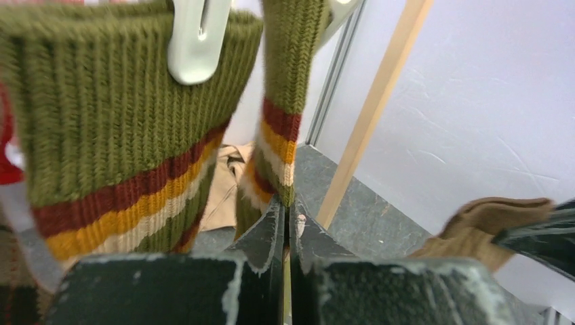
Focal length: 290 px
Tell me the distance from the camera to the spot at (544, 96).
55.6 centimetres
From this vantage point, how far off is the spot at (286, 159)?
11.8 centimetres
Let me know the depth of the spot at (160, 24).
9.8 centimetres
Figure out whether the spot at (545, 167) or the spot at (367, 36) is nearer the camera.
The spot at (545, 167)
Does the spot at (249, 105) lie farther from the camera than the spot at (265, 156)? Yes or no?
Yes
